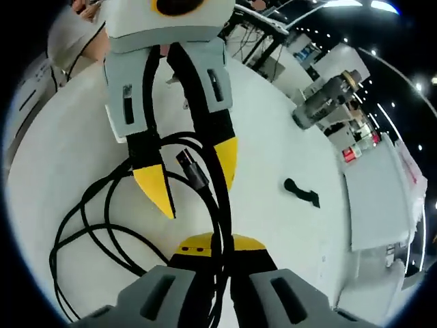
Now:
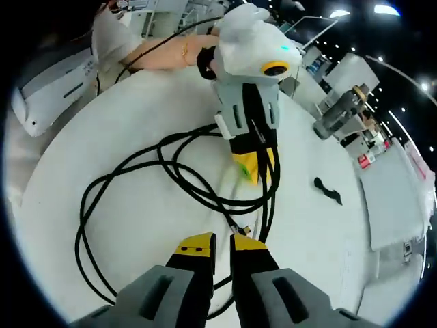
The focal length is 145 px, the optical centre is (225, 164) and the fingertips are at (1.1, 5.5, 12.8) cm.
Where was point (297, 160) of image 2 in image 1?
[265, 156]
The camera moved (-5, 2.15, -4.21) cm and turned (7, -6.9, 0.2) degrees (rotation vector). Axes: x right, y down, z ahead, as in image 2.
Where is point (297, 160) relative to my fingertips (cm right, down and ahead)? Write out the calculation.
Match in image 1: (265, 156)
Lens distortion: small
Without the rotation = (265, 156) rotated by (-7, 6.9, -0.2) degrees = (285, 174)
Shift in y = 174 - 160 = 14 px
Pixels from centre = 174 - 164 = 10 px
Depth = (focal length * move down - pixels from centre * move ahead) / shift = (145 * 2.15 - 10 * (-4.21)) / 14 = (311.75 - (-42.1)) / 14 = 353.85 / 14 = 25.3 cm
Right of the camera ~ 13.6 cm
Down from the camera ~ -0.7 cm
Offset = (right, down, depth) - fingertips = (13.6, -0.7, 25.3) - (1.1, 5.5, 12.8) = (12.5, -6.2, 12.5) cm
Between the fingers? no
